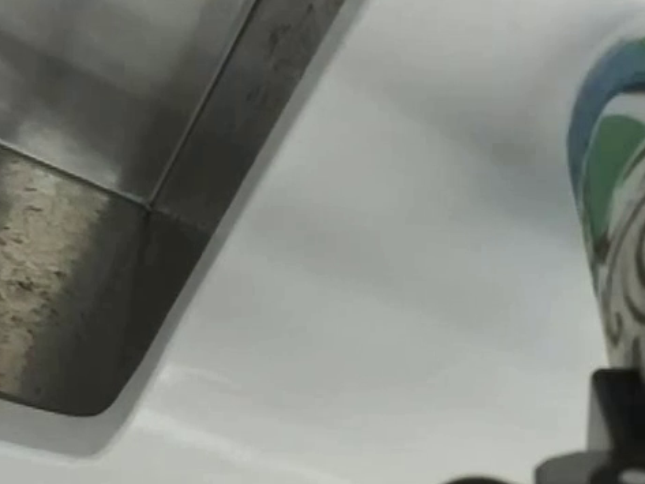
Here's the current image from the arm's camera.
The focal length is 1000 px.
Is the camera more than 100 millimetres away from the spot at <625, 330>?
Yes
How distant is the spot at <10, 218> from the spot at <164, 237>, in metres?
Close to 0.060 metres.
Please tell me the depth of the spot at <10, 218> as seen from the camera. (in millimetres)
Depth: 423 millimetres.
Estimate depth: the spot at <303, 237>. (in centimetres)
Roughly 28.4 centimetres from the viewpoint.
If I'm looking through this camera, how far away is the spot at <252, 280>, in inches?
11.5 inches or so.
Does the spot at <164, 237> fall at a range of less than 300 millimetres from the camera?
No
